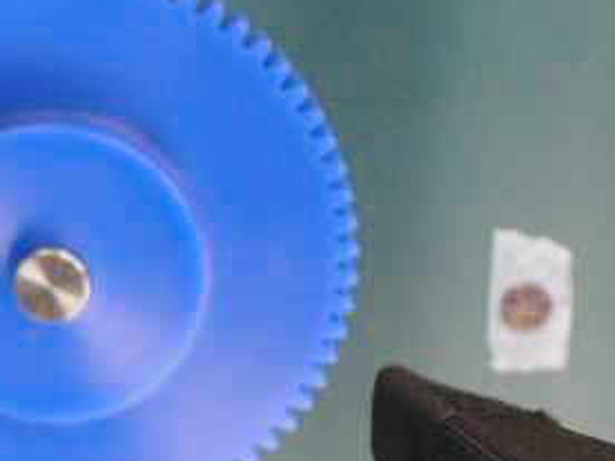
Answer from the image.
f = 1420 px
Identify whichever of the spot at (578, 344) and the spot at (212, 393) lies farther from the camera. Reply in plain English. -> Of the two, the spot at (578, 344) and the spot at (212, 393), the farther is the spot at (578, 344).
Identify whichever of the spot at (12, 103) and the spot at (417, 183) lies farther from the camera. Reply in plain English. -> Of the two, the spot at (12, 103) and the spot at (417, 183), the farther is the spot at (417, 183).
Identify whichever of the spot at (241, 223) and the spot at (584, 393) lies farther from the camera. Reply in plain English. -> Of the two, the spot at (241, 223) and the spot at (584, 393), the farther is the spot at (584, 393).
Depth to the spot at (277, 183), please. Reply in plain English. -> In this image, the depth of the spot at (277, 183) is roughly 0.235 m.
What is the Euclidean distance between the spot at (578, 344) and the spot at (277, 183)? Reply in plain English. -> The 3D distance between the spot at (578, 344) and the spot at (277, 183) comes to 0.119 m.
